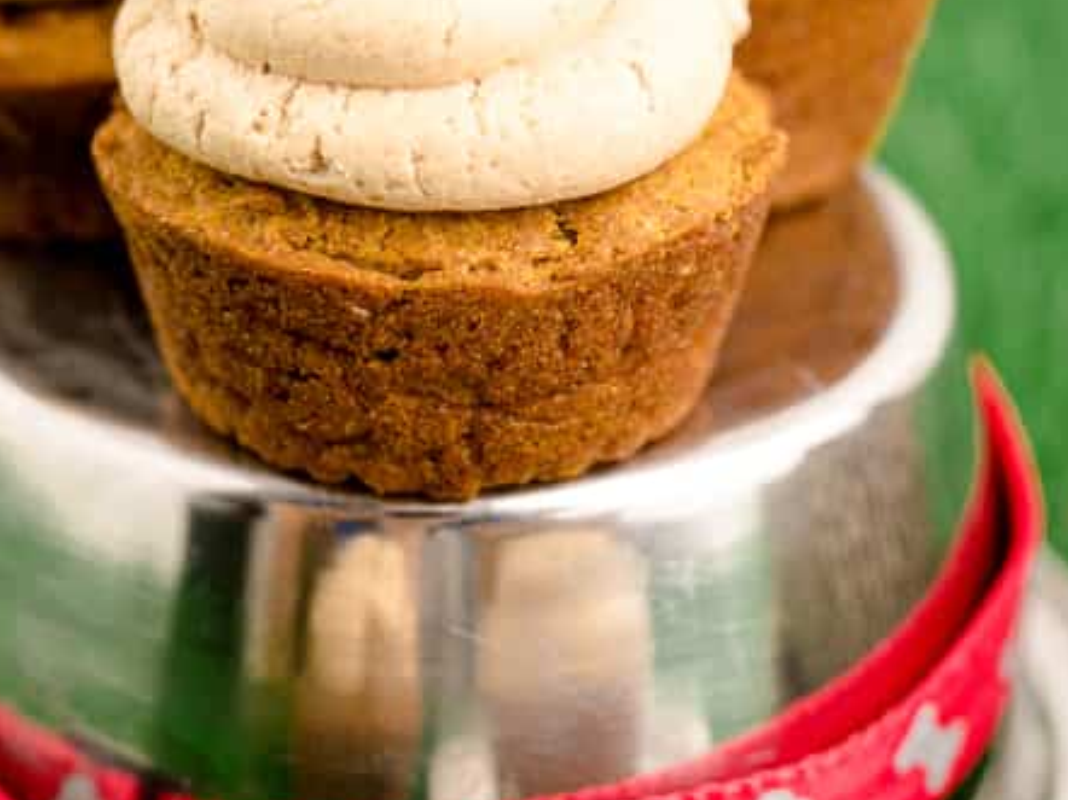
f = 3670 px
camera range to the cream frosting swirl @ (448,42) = 35.7 cm
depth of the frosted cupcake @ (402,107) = 35.9 cm
